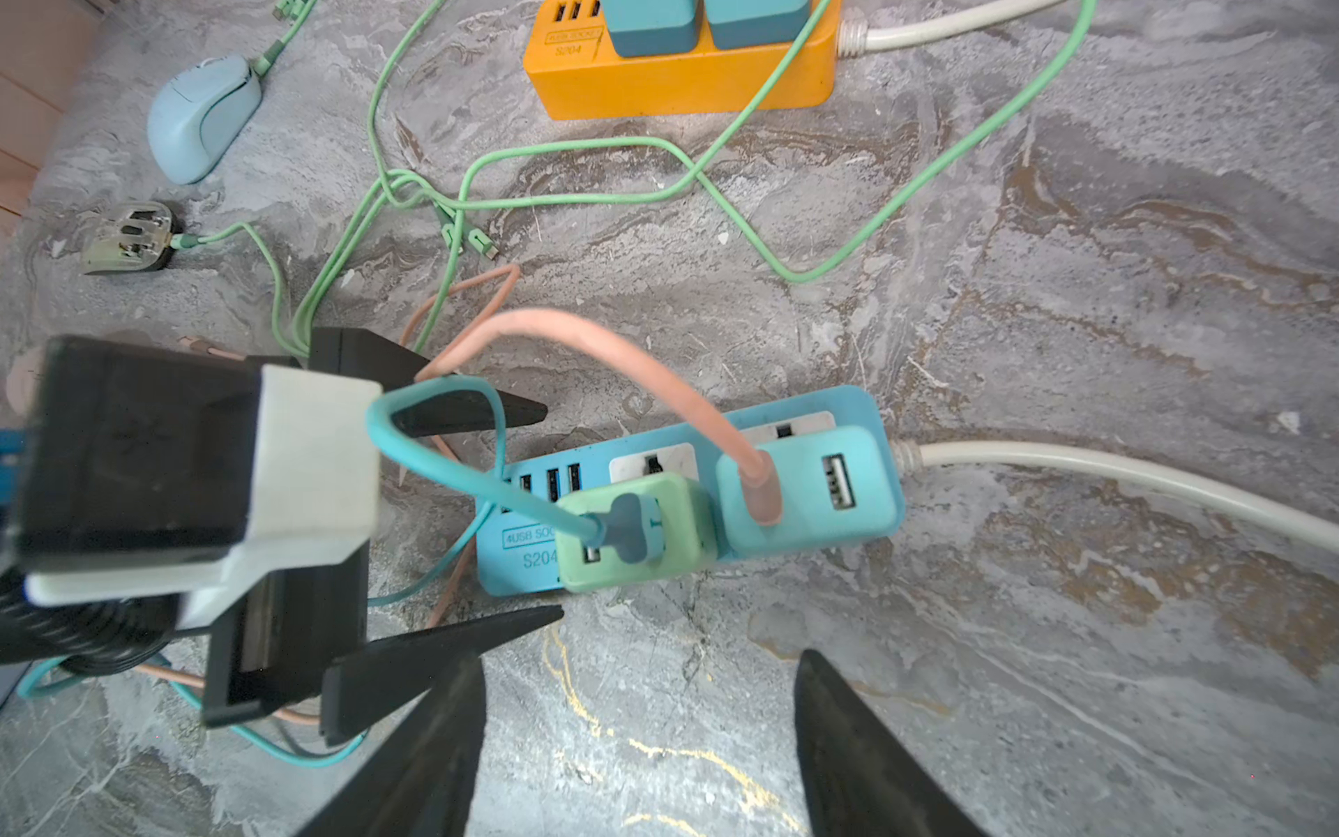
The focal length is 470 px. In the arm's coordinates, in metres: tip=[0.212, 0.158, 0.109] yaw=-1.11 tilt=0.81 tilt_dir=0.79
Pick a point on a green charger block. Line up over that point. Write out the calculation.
Green charger block: pixel (593, 570)
Going straight down, the gripper lands at: (728, 623)
Error right in the image ≈ -0.025 m
Error up in the image ≈ 0.019 m
Image right, in the arm's axes = (cos(yaw), sin(yaw)) = (cos(-1.11), sin(-1.11)) = (0.445, -0.896)
Image up, in the arm's axes = (-sin(yaw), cos(yaw)) = (0.896, 0.445)
Move = error right · image right + error up · image up = -0.025 · (0.445, -0.896) + 0.019 · (0.896, 0.445) = (0.006, 0.031) m
Goal = tip + move = (0.212, 0.158) + (0.006, 0.031) = (0.218, 0.189) m
Distance to move = √(0.006² + 0.031²) = 0.032 m
Already lined up (within 0.02 m)? 0.032 ≥ 0.02, so no
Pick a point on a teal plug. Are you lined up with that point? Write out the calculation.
Teal plug: pixel (844, 501)
Going straight down, the gripper lands at: (728, 623)
Error right in the image ≈ 0.043 m
Error up in the image ≈ 0.037 m
Image right, in the arm's axes = (cos(yaw), sin(yaw)) = (cos(-1.11), sin(-1.11)) = (0.445, -0.896)
Image up, in the arm's axes = (-sin(yaw), cos(yaw)) = (0.896, 0.445)
Move = error right · image right + error up · image up = 0.043 · (0.445, -0.896) + 0.037 · (0.896, 0.445) = (0.052, -0.022) m
Goal = tip + move = (0.212, 0.158) + (0.052, -0.022) = (0.264, 0.136) m
Distance to move = √(0.052² + (-0.022)²) = 0.056 m
Lined up (within 0.02 m)? 0.056 ≥ 0.02, so no
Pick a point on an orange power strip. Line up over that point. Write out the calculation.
Orange power strip: pixel (588, 82)
Going straight down, the gripper lands at: (728, 623)
Error right in the image ≈ -0.057 m
Error up in the image ≈ 0.248 m
Image right, in the arm's axes = (cos(yaw), sin(yaw)) = (cos(-1.11), sin(-1.11)) = (0.445, -0.896)
Image up, in the arm's axes = (-sin(yaw), cos(yaw)) = (0.896, 0.445)
Move = error right · image right + error up · image up = -0.057 · (0.445, -0.896) + 0.248 · (0.896, 0.445) = (0.197, 0.161) m
Goal = tip + move = (0.212, 0.158) + (0.197, 0.161) = (0.409, 0.319) m
Distance to move = √(0.197² + 0.161²) = 0.254 m
Already lined up (within 0.02 m)? 0.254 ≥ 0.02, so no
